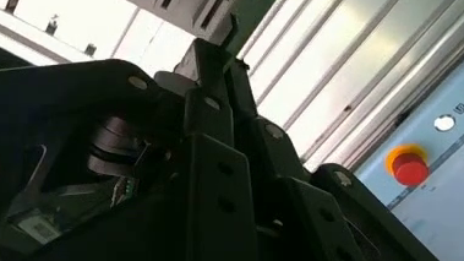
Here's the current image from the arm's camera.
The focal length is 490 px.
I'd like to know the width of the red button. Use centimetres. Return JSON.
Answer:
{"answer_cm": 3.1}
